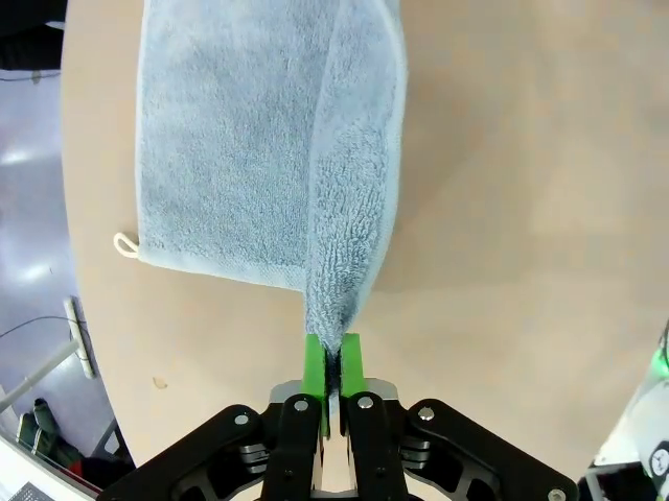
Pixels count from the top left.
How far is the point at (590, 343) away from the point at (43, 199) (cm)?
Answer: 205.3
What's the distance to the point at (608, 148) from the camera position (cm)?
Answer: 21.5
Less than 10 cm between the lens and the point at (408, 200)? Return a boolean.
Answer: False
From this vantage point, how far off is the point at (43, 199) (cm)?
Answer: 145.4
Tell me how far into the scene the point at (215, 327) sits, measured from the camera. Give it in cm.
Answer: 33.2
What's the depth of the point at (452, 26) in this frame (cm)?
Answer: 21.2
